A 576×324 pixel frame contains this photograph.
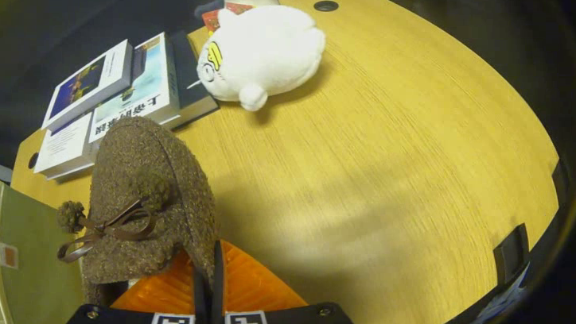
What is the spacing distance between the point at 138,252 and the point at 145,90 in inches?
13.65

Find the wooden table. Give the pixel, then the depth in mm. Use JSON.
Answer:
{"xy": [393, 165], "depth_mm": 294}

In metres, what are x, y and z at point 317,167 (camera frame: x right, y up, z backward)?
(0.036, -0.007, -0.314)

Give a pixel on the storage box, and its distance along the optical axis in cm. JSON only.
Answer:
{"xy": [20, 265], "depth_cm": 17.3}

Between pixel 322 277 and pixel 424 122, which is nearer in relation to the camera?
pixel 322 277

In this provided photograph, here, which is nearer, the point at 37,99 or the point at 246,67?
the point at 246,67

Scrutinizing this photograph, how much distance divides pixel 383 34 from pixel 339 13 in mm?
119

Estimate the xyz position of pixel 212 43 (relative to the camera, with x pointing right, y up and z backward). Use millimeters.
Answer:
(-98, 194, -323)

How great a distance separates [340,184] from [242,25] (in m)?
0.265

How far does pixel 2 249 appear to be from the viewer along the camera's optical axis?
0.506 feet

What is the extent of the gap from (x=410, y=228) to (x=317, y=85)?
10.03 inches

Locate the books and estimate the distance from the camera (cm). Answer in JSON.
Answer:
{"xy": [117, 103], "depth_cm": 35.0}

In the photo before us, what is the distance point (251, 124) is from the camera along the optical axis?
14.30 inches

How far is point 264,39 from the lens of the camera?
300 mm

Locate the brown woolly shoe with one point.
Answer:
(149, 205)

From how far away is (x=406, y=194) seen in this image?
0.275 meters

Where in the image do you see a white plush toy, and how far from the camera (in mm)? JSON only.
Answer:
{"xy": [261, 55], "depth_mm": 303}

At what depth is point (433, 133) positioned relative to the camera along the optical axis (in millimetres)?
298

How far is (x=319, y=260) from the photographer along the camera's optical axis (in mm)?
265

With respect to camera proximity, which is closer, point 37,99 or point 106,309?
point 106,309

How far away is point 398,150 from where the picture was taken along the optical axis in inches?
11.83

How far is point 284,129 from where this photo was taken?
34.7 cm
